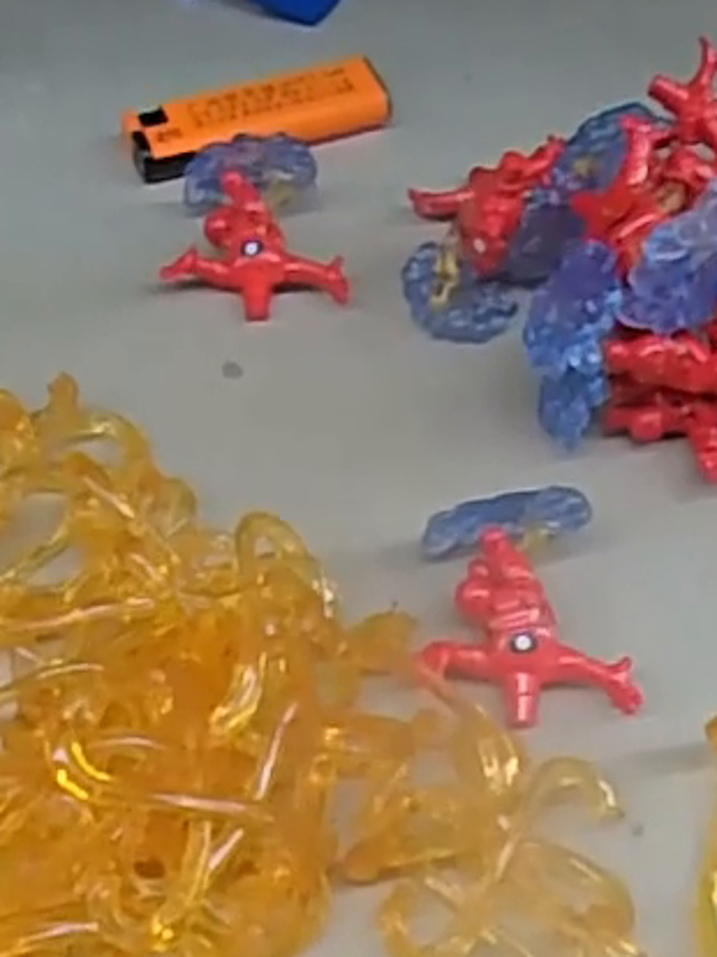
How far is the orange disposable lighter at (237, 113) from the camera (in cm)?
40.1
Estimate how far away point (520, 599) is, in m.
0.280
